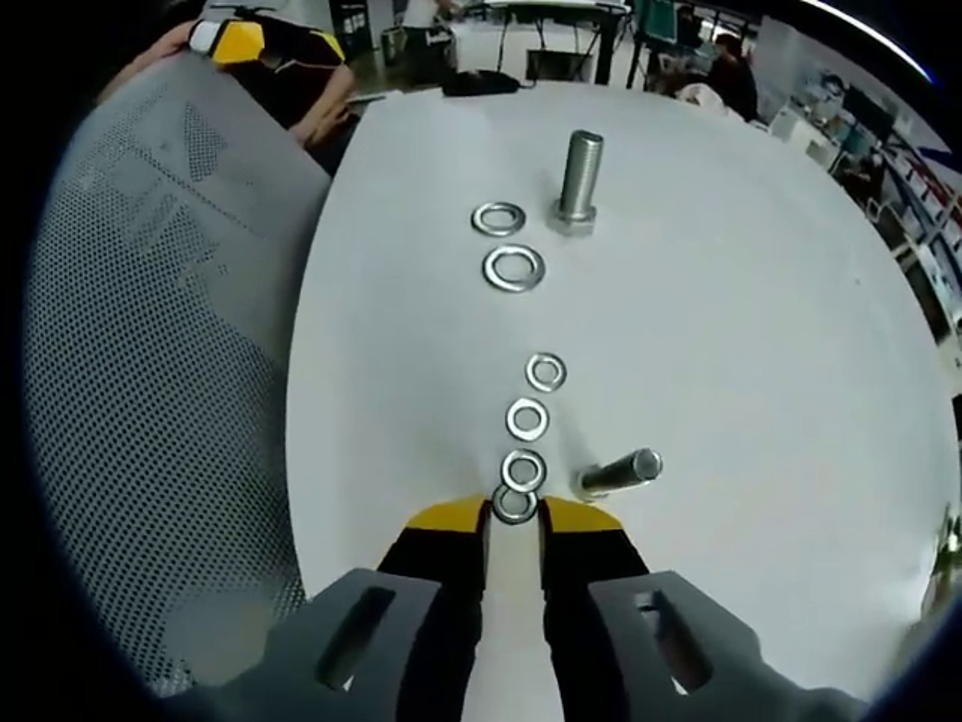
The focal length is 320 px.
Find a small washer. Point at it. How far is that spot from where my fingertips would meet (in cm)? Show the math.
Where the fingertips would meet: at (526, 489), depth ≈ 12.8 cm
Small washer: at (526, 435), depth ≈ 13.5 cm
Forward = object depth - fingertip depth = 13.5 - 12.8 = 0.7 cm
Right of the fingertips ≈ 0.1 cm
Down from the fingertips ≈ -2.2 cm
Total distance = √(forward² + right² + down²) = √(0.7² + 0.1² + (-2.2)²) = 2.3 cm
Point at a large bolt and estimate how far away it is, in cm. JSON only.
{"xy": [573, 214], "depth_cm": 18.1}
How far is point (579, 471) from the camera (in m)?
0.128
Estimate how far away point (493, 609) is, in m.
0.101
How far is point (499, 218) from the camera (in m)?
0.199
